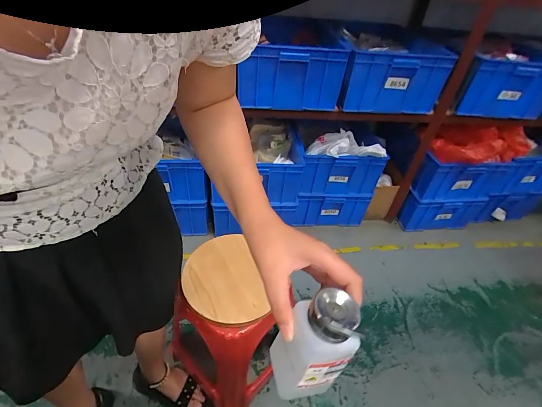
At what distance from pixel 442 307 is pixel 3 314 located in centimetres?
147.3

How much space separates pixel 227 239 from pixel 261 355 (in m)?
0.496

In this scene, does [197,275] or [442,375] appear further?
[442,375]

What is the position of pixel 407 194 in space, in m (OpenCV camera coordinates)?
(0.750, -0.051, 1.640)

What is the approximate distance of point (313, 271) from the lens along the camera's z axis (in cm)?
33.8

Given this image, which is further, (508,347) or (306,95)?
(508,347)

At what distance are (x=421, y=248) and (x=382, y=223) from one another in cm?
23.9

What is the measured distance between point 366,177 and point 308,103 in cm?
50.9

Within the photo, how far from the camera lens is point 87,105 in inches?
8.94

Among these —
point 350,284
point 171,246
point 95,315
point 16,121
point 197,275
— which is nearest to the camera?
point 16,121

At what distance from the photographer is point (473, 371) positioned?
114.3 centimetres

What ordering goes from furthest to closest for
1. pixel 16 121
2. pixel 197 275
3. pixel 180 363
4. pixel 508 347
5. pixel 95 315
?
pixel 508 347 > pixel 180 363 > pixel 197 275 > pixel 95 315 > pixel 16 121

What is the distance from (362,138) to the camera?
148.2cm

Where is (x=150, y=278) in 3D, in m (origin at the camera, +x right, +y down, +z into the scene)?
(-0.244, 0.152, 0.601)

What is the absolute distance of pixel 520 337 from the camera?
1281 mm

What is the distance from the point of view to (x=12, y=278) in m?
0.438

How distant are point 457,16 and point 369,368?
4.675 feet

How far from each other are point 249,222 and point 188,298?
529 mm

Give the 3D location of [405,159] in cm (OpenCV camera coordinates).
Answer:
(71.9, -23.5, 158.4)

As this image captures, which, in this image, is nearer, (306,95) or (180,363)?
(180,363)

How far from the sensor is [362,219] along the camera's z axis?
1.706 m

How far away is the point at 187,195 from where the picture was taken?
1308mm

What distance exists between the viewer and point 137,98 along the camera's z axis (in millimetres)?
240
